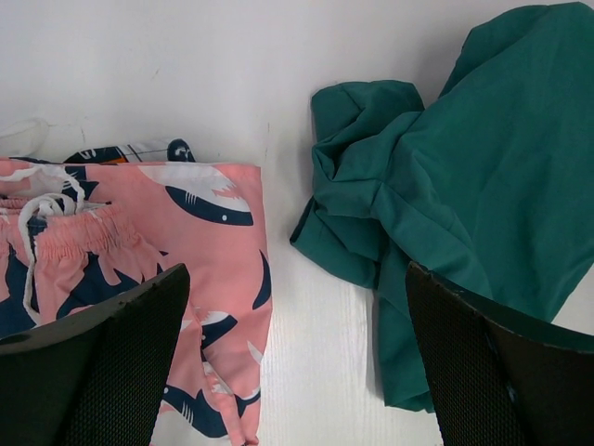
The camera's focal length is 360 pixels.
Q: Lateral offset, tool tip to the drawstring? In centimeters, please.
A: 15.7 cm left
Q: What distance along the pointing axis separates the jaws from the drawstring? In centimeters, please.
A: 7.3 cm
